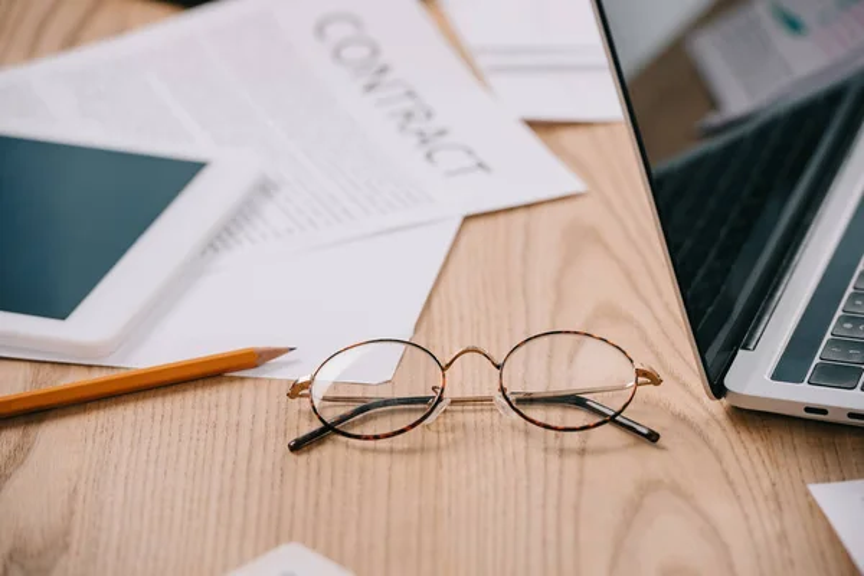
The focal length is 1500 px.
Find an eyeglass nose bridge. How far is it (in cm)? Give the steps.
Position in the image: (473, 352)
Endpoints: (442, 366), (494, 357)
Apparent span = √((494 - 442)² + (366 - 357)²) = 53 px
Actual span ≈ 1.9 cm
Depth = focal length · actual span / apparent span = 1500 · 1.9 / 53 = 53.8 cm
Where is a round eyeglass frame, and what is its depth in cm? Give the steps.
Position in the image: (500, 385)
Endpoints: (310, 396), (635, 376)
Apparent span = √((635 - 310)² + (396 - 376)²) = 326 px
Actual span ≈ 11.6 cm
Depth = focal length · actual span / apparent span = 1500 · 11.6 / 326 = 53.4 cm
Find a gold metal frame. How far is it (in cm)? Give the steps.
Position in the image: (507, 396)
Endpoints: (288, 396), (660, 382)
Apparent span = √((660 - 288)² + (396 - 382)²) = 372 px
Actual span ≈ 13.4 cm
Depth = focal length · actual span / apparent span = 1500 · 13.4 / 372 = 54.0 cm
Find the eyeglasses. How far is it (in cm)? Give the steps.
Position in the image: (524, 386)
Endpoints: (288, 395), (660, 378)
Apparent span = √((660 - 288)² + (395 - 378)²) = 372 px
Actual span ≈ 13.6 cm
Depth = focal length · actual span / apparent span = 1500 · 13.6 / 372 = 54.8 cm
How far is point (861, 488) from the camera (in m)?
0.511
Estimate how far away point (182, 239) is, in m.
0.604
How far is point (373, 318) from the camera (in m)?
0.582
